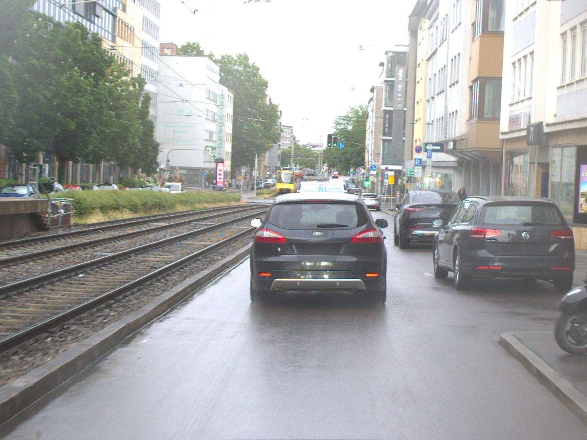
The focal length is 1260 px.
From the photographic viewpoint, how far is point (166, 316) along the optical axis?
14.5m

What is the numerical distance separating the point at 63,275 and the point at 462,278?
6.48 metres

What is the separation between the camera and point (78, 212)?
136ft

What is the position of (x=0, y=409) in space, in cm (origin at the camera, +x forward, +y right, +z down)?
(797, -186, 119)

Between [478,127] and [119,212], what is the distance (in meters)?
18.2

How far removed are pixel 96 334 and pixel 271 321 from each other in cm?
315

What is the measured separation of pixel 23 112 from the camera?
6111cm

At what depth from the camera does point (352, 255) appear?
15432mm

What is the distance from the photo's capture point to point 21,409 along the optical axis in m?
8.19

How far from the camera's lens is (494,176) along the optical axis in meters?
52.2

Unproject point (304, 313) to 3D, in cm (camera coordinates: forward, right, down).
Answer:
(1556, 14, 115)

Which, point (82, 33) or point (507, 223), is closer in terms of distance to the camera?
point (507, 223)

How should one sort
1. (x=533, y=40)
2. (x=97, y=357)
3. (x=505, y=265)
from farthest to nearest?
(x=533, y=40)
(x=505, y=265)
(x=97, y=357)

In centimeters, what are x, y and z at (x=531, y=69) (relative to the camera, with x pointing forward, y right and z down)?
(4290, 811, -510)

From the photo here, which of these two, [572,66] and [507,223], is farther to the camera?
[572,66]

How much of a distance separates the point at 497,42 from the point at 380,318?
104 ft

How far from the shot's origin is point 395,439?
7759 mm

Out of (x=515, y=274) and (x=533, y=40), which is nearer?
(x=515, y=274)

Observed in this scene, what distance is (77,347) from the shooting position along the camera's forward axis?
11130 millimetres

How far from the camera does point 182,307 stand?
1589 cm

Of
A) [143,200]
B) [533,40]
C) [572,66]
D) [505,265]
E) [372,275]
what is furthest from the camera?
[143,200]

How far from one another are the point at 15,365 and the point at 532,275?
957 centimetres

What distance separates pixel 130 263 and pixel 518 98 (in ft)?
76.0
